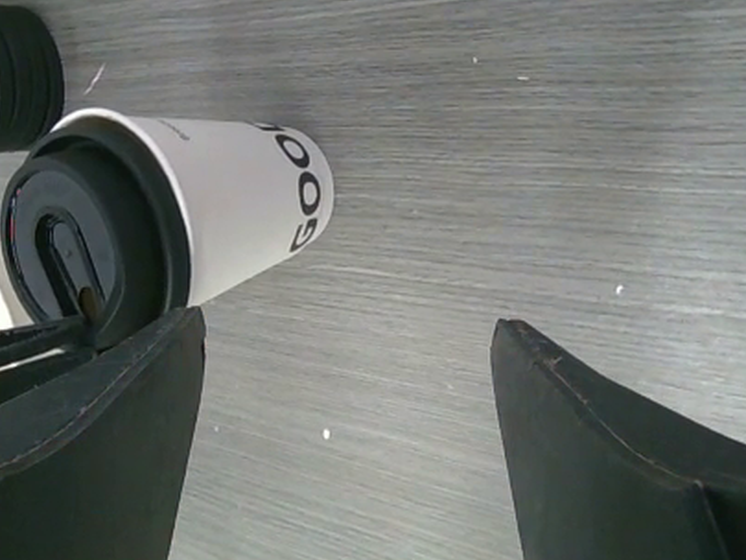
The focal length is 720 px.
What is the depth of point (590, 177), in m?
0.279
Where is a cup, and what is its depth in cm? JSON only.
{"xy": [137, 220], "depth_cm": 24.3}
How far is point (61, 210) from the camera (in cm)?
25.0
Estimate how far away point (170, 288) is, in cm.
25.1
